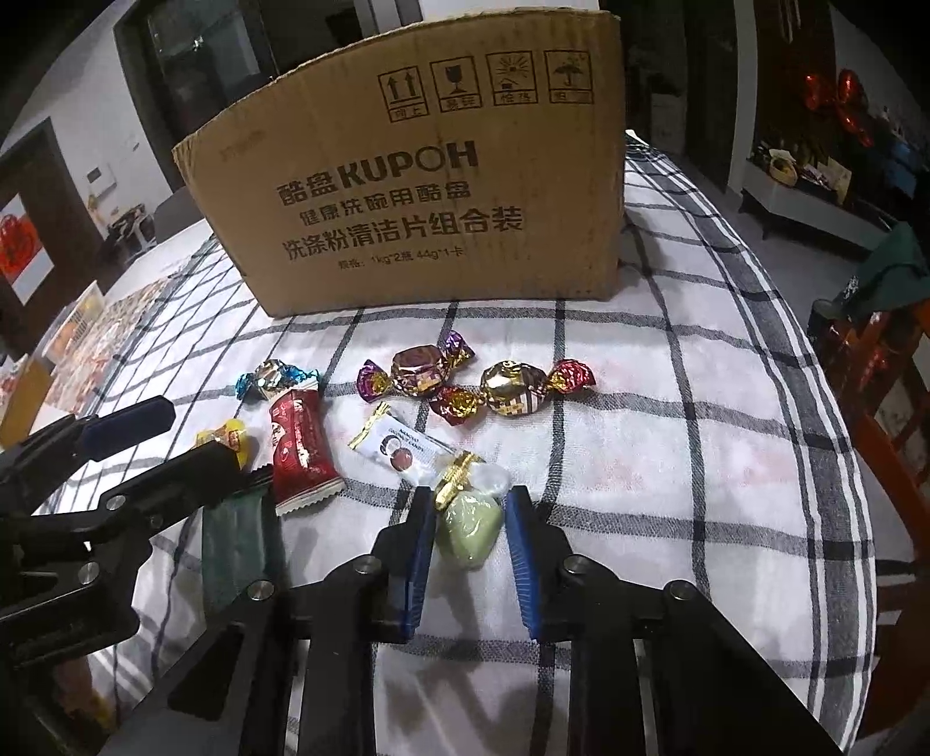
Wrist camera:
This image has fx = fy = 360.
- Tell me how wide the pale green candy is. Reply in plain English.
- 2.1 centimetres or so.
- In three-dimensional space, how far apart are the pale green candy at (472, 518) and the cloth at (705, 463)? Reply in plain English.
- Around 9.7 centimetres.
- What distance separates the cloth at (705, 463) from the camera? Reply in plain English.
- That's 12.2 centimetres.
